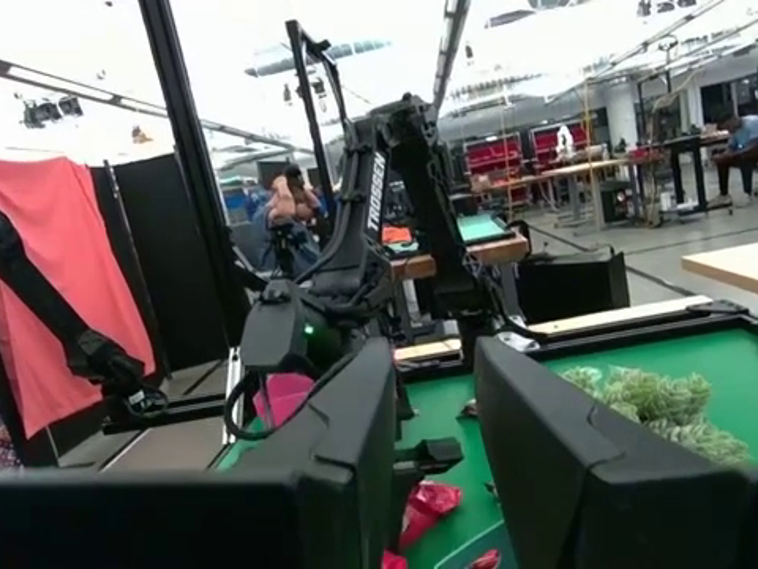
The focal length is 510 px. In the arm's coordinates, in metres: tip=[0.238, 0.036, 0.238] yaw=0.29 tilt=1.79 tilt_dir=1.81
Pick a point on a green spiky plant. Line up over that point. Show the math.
Green spiky plant: at (662, 402)
Going straight down, the gripper lands: below the picture
Error right in the picture: about 0.140 m
Error up in the picture: about 0.191 m
Picture right, in the arm's axes = (cos(yaw), sin(yaw)) = (cos(0.29), sin(0.29)) = (0.958, 0.286)
Picture up, in the arm's axes = (-sin(yaw), cos(yaw)) = (-0.286, 0.958)
Move = error right * picture right + error up * picture up = 0.140 * (0.958, 0.286) + 0.191 * (-0.286, 0.958) = (0.079, 0.223) m
Target = tip + move = (0.238, 0.036) + (0.079, 0.223) = (0.317, 0.259) m
Length of the move = sqrt(0.079^2 + 0.223^2) = 0.237 m
Lined up before moving (within 0.02 m)? 0.237 >= 0.02, so no
